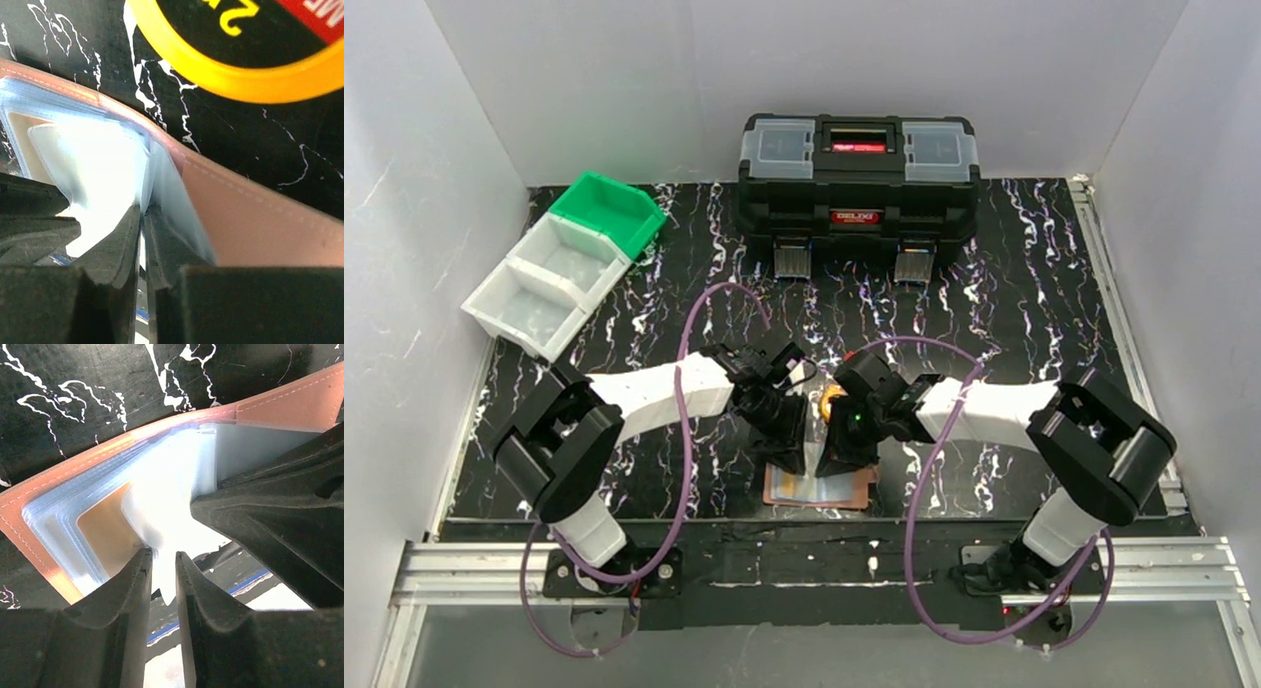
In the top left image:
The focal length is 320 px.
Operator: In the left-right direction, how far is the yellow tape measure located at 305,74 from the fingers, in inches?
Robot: 1.1 in to the right.
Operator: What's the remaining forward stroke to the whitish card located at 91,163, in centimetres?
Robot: 1.0 cm.
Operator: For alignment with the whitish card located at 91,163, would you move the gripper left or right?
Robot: Left.
